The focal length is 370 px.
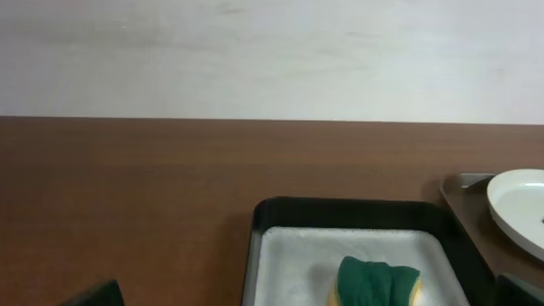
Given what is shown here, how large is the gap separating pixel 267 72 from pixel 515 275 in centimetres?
42.9

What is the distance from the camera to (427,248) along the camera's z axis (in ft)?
1.10

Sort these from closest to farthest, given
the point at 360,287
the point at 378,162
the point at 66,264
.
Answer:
the point at 360,287 → the point at 66,264 → the point at 378,162

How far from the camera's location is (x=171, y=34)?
561 millimetres

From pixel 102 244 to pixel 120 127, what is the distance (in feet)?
0.87

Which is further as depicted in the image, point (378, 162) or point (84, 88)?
point (84, 88)

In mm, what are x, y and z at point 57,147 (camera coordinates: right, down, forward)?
(-285, -7, 529)

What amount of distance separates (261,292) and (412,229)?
160 millimetres

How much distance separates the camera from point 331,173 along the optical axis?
0.48 metres

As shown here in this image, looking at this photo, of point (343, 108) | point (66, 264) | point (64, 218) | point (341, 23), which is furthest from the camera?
point (343, 108)

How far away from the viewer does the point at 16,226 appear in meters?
0.38

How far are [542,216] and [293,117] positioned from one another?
38.0 centimetres

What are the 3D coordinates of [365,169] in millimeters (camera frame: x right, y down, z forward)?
(126, 21, 487)

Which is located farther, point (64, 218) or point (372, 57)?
point (372, 57)

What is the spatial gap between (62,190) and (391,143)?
0.43 metres

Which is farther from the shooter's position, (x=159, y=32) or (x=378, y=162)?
(x=159, y=32)

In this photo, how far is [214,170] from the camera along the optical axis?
1.573 feet

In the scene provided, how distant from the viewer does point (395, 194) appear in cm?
43.4

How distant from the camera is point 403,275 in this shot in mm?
280

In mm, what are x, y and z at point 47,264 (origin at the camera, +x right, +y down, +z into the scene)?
(-192, 96, 337)

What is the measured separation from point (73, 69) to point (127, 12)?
122 millimetres

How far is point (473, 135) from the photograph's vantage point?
58.8 centimetres

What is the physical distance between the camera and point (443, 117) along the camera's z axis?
0.63 meters
